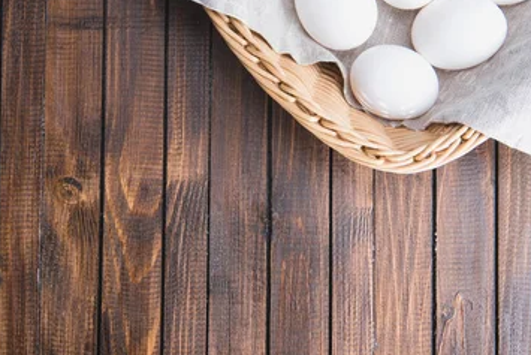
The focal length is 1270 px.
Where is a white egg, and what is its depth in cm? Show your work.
Pixel: (458, 30)
Edge pixels: (413, 39), (506, 23)
Size in the image = √((506 − 413)² + (39 − 23)²) = 94 px
Physical size ≈ 5.7 cm
Distance from the camera = focal length × physical size ÷ size in the image = 1270 × 5.7 ÷ 94 = 77.0 cm
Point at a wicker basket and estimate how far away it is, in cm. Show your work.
Pixel: (340, 116)
Edge pixels: (208, 14), (444, 164)
Size in the image = √((444 − 208)² + (164 − 14)²) = 280 px
Physical size ≈ 16.6 cm
Distance from the camera = focal length × physical size ÷ size in the image = 1270 × 16.6 ÷ 280 = 75.3 cm
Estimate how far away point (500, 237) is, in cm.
82.5
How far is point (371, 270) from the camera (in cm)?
82.2
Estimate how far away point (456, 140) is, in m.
0.751
